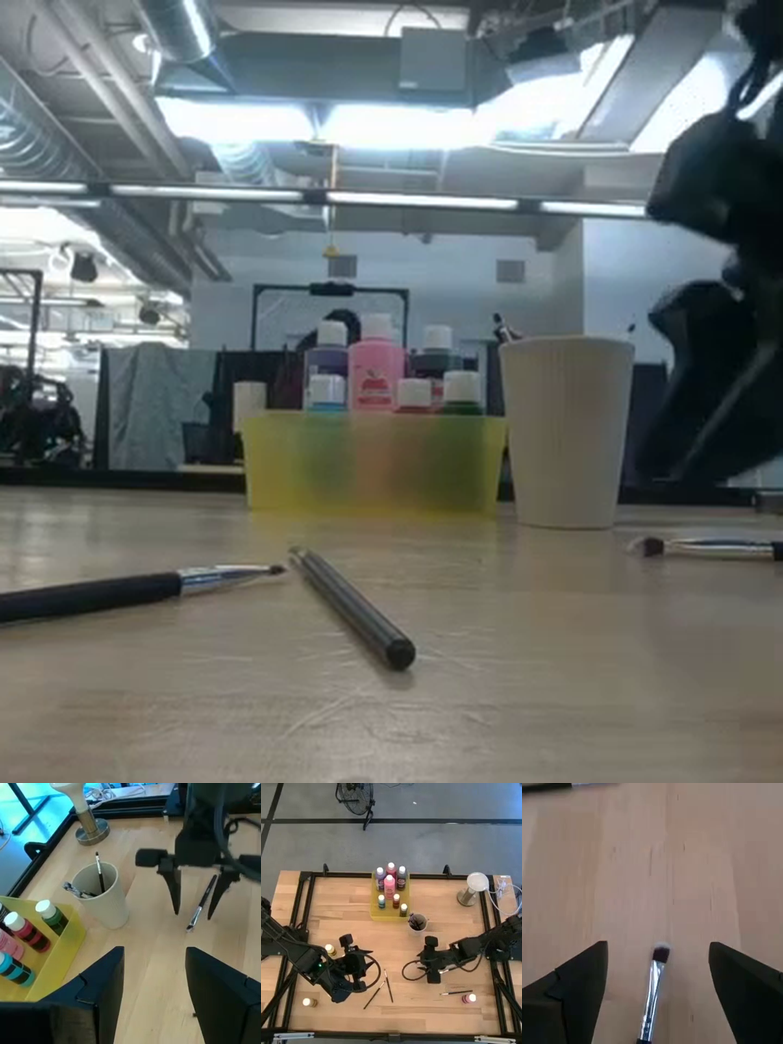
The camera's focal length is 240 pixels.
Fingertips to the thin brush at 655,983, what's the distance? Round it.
3 centimetres.
